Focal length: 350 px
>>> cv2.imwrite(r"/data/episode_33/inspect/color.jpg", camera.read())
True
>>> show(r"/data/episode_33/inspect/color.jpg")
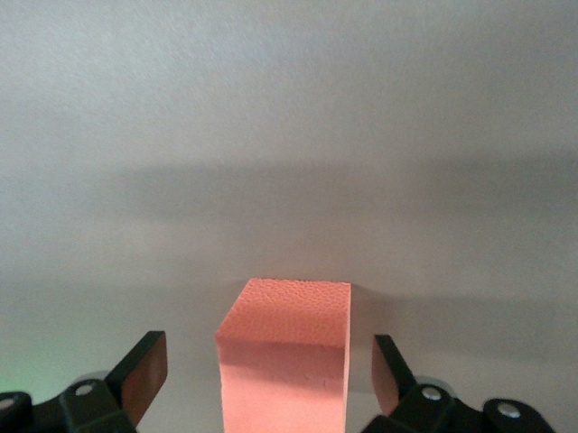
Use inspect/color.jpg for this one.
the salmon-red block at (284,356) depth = 15.2 cm
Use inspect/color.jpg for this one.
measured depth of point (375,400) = 21.9 cm
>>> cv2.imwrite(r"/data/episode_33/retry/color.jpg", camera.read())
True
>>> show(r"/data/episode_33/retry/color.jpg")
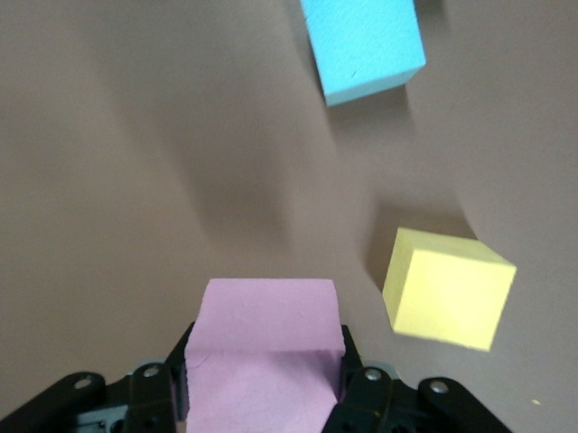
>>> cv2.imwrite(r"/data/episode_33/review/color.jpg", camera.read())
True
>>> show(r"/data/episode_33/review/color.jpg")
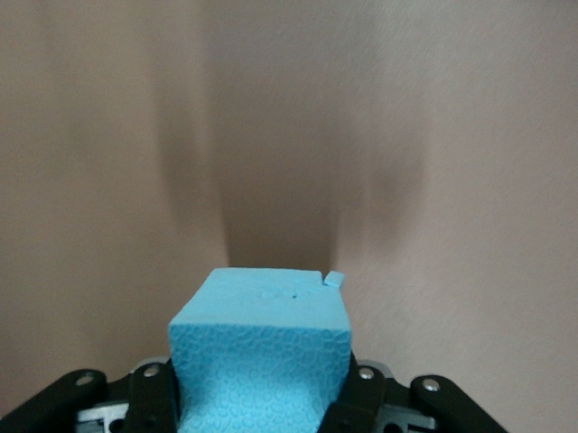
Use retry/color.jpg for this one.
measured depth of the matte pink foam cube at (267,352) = 12.0 cm
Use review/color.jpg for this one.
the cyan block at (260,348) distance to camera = 10.8 cm
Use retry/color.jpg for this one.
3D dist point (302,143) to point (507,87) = 15.0 cm
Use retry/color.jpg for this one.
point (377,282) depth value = 28.8 cm
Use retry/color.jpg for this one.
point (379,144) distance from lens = 26.5 cm
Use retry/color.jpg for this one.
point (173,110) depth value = 27.9 cm
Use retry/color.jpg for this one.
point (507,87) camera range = 24.5 cm
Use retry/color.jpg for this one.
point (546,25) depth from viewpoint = 23.5 cm
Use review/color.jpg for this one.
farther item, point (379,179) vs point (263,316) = point (379,179)
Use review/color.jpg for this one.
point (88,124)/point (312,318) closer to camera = point (312,318)
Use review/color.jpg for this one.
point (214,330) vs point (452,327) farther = point (452,327)
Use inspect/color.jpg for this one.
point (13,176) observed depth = 22.2 cm
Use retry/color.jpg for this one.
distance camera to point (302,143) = 27.2 cm
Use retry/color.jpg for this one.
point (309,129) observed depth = 26.9 cm
